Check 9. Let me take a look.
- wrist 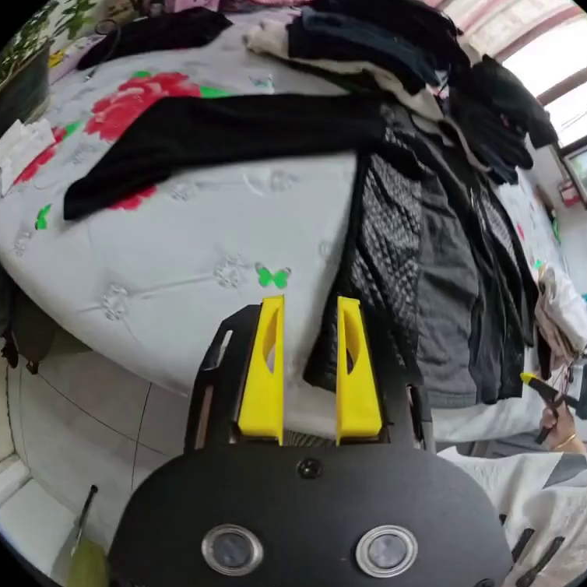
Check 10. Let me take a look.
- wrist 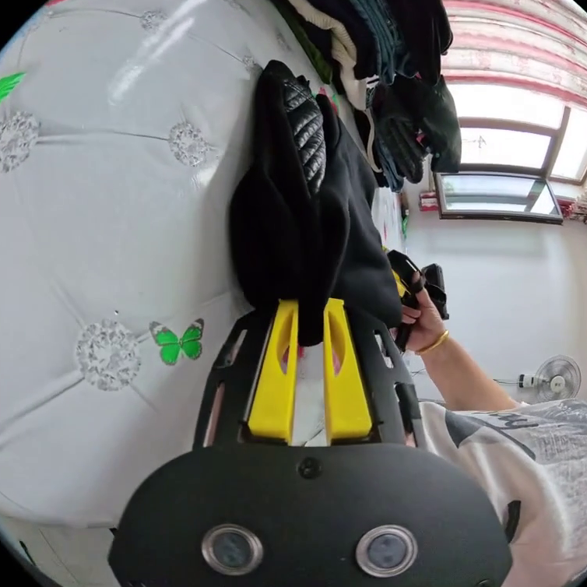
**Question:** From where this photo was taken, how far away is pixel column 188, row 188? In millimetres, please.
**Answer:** The range from the camera to pixel column 188, row 188 is 174 millimetres.

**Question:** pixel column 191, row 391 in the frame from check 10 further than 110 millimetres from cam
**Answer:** yes

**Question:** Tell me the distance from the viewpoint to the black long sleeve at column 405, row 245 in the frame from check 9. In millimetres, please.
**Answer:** In camera coordinates, the black long sleeve at column 405, row 245 in the frame from check 9 has a depth of 365 millimetres.

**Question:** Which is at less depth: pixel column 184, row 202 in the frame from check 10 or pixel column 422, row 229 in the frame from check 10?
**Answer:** Between pixel column 184, row 202 in the frame from check 10 and pixel column 422, row 229 in the frame from check 10, the one closer to the camera is pixel column 184, row 202 in the frame from check 10.

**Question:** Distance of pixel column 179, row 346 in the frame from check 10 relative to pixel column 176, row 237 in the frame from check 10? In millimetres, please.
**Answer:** As the crow flies, pixel column 176, row 237 in the frame from check 10 to pixel column 179, row 346 in the frame from check 10 is 90 millimetres.

